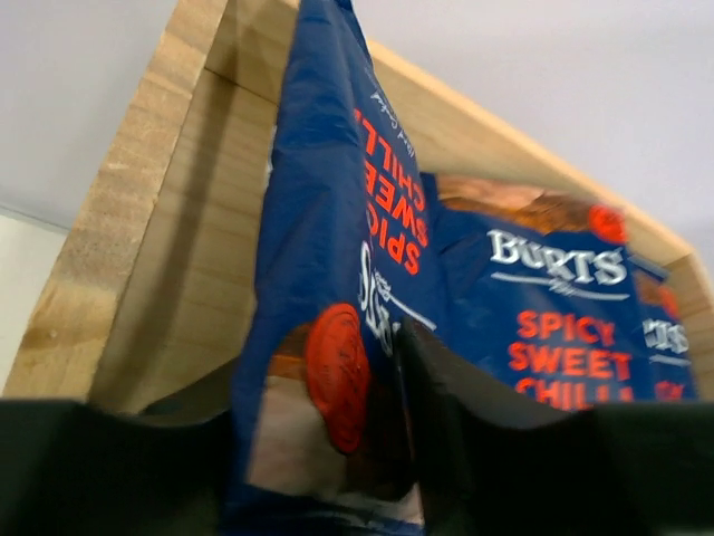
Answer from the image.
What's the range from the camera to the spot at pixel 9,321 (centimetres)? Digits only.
48.1
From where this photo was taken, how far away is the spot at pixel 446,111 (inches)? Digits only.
9.0
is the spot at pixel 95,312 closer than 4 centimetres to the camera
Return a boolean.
false
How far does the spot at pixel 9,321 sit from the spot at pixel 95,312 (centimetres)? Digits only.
51.4
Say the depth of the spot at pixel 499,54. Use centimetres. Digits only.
34.9
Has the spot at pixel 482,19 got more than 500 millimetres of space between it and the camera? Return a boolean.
false
